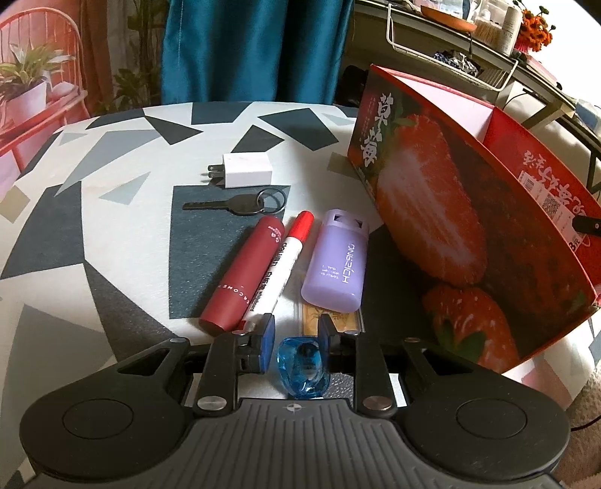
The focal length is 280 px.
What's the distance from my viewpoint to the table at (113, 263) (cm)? Roughly 18.8 cm.
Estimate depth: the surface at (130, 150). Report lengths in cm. Roughly 29.2 cm.
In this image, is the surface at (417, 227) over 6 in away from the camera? Yes.
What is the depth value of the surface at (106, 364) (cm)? Looks like 13.9 cm.
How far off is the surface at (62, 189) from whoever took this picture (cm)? Looks like 23.3 cm.
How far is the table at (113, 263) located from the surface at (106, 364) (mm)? Estimated: 82 mm.
